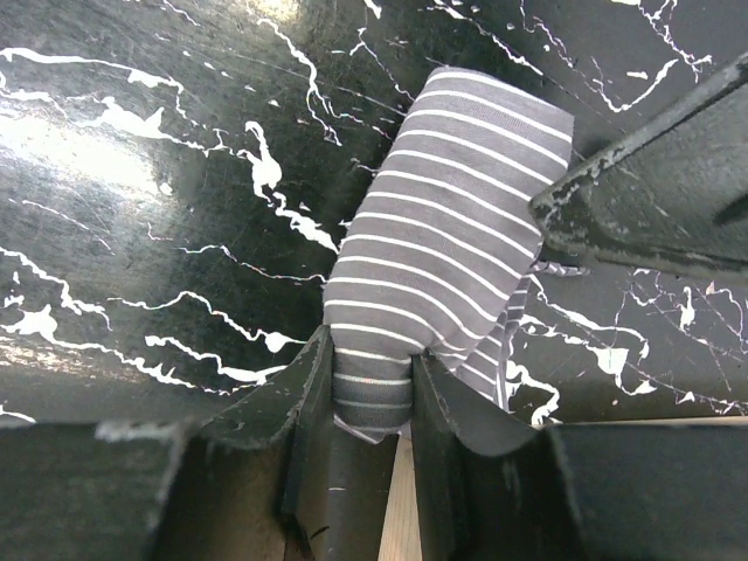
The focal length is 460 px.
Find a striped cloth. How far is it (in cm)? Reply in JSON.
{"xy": [440, 250], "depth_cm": 12.3}
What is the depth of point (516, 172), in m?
0.122
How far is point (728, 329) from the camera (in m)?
0.237
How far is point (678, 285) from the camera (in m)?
0.217
